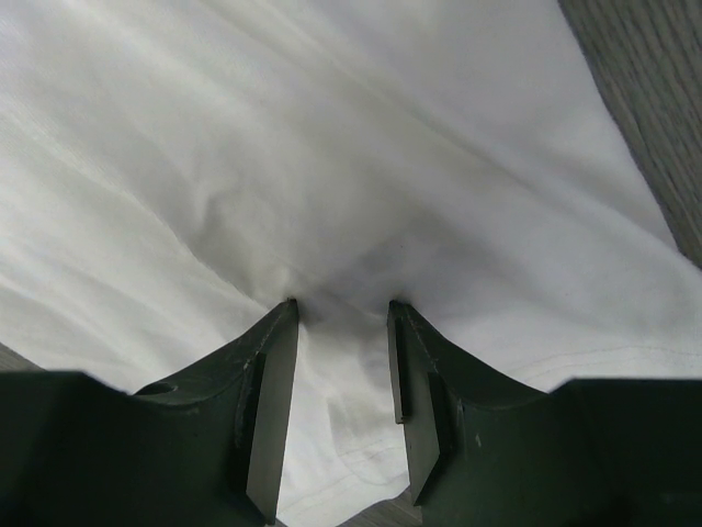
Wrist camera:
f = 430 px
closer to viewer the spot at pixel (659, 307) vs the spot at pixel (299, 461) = the spot at pixel (659, 307)
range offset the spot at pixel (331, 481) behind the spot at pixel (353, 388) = 3.0 centimetres
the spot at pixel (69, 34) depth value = 10.6 centimetres
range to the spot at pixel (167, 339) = 16.0 centimetres
